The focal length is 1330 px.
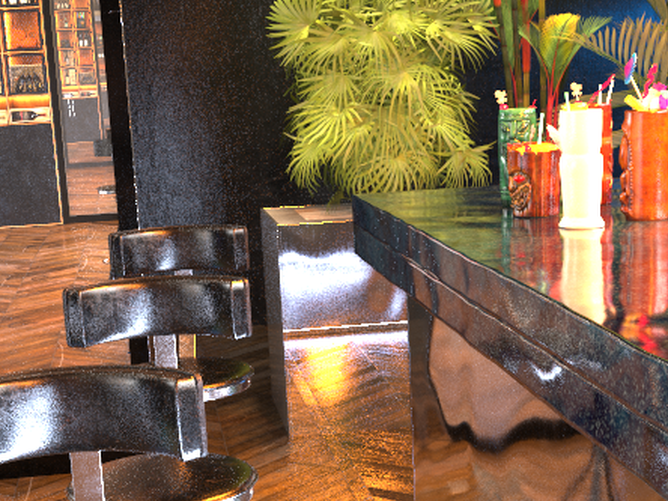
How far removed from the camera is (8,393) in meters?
1.64

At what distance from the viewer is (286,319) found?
5.35 m

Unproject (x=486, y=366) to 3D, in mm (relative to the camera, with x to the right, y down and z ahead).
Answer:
(286, 217, 2486)

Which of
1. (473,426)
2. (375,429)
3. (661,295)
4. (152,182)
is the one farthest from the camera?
(152,182)

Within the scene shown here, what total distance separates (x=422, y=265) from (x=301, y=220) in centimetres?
301

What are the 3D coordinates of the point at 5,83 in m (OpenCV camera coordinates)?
(-1.18, -0.59, 4.88)

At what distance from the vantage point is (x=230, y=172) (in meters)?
7.77

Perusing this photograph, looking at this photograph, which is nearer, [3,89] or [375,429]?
[3,89]

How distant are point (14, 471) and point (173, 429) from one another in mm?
3618

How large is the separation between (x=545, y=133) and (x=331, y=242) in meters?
1.05

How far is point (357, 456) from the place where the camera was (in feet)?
16.7

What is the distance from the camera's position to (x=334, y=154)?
17.7 ft

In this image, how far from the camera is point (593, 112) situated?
2338 millimetres

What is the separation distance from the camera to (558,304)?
1.65m

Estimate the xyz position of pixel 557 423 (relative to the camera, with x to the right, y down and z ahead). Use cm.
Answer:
(35, 27, 206)

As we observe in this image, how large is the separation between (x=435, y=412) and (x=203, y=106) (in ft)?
16.3

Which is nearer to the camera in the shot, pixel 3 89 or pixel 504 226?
pixel 504 226

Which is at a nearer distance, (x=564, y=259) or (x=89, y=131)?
(x=564, y=259)

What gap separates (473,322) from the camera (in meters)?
2.09

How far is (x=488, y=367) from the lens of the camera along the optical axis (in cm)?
248

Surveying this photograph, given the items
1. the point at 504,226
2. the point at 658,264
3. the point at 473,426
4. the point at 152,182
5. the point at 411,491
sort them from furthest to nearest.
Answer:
1. the point at 152,182
2. the point at 411,491
3. the point at 473,426
4. the point at 504,226
5. the point at 658,264

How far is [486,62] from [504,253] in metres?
5.93

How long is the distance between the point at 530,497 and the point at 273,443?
10.4 feet
